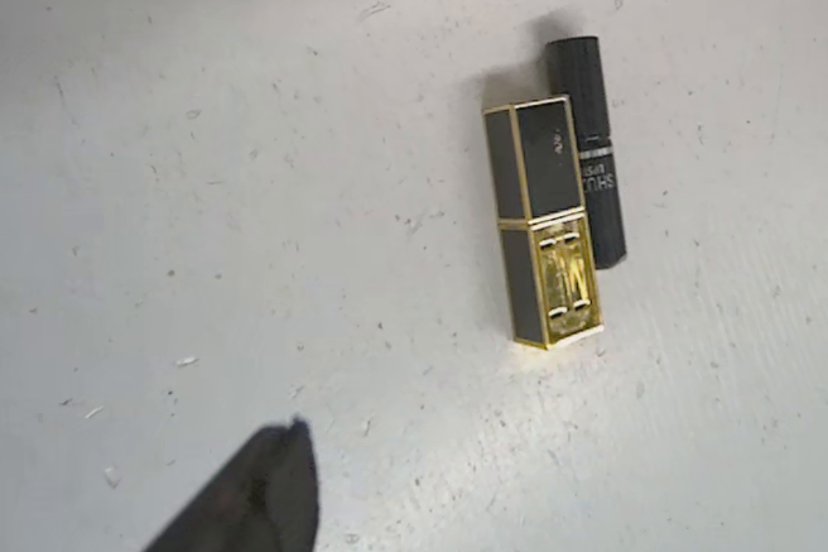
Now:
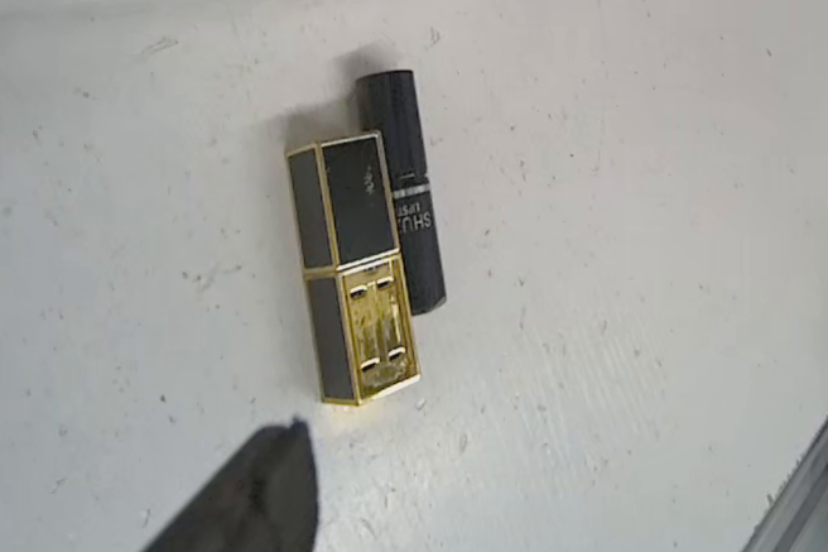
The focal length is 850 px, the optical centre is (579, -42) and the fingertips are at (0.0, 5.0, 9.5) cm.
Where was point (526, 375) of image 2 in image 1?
[700, 333]
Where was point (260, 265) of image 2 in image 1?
[461, 213]
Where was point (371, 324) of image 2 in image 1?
[558, 275]
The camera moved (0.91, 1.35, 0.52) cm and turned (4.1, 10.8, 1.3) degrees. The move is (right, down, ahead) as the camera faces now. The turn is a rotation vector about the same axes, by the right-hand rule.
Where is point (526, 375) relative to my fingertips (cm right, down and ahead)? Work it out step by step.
In image 1: (700, 333)
Lens distortion: small
With the camera's turn undone = (700, 333) rotated by (-4.1, -10.8, -1.3) degrees = (550, 403)
Disparity in y = 403 - 375 = 28 px
Pixels from centre = 403 - (-42) = 445 px
Depth = (focal length * move down - pixels from centre * move ahead) / disparity = (850 * 1.35 - 445 * 0.52) / 28 = (1147.5 - 231.4) / 28 = 916.1 / 28 = 32.7 cm
Right of the camera ≈ -2.1 cm
Down from the camera ≈ 15.1 cm
From the fingertips = (right, down, depth) - fingertips = (-2.1, 15.1, 32.7) - (0.0, 5.0, 9.5) = (-2.1, 10.1, 23.2) cm
Between the fingers? no
